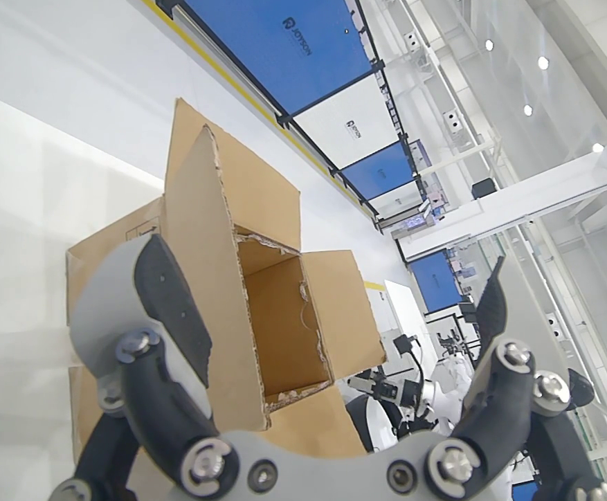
point <372, 116> depth (from camera):
358 centimeters
shallower of point <30, 433> and the box at <275, 322>:
point <30, 433>
farther from lens, point <330, 231> or point <290, 93>:
point <330, 231>
point <316, 107> depth estimate:
327 centimeters
point <581, 295>-point <211, 256> closer to camera:
point <211, 256>
